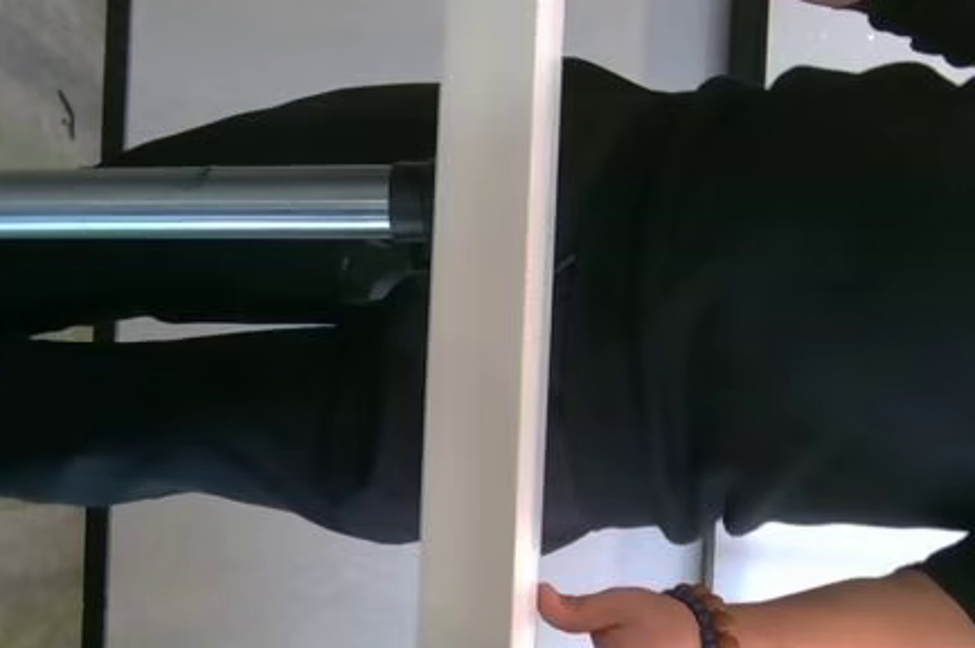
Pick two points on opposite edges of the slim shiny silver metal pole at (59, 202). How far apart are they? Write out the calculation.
Actual span ≈ 2.6 cm
Opposite edges: (59, 172), (59, 237)
Apparent span = 237 - 172 = 65 px
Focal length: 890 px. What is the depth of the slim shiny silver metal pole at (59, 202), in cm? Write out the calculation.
Depth = focal length × actual span / apparent span = 890 × 2.6 / 65 = 35.6 cm
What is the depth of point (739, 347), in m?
0.580
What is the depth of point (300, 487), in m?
0.738
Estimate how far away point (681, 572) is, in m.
1.303
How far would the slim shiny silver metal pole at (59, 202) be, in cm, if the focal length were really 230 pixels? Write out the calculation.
Depth = focal length × actual span / apparent span = 230 × 2.6 / 65 = 9.2 cm
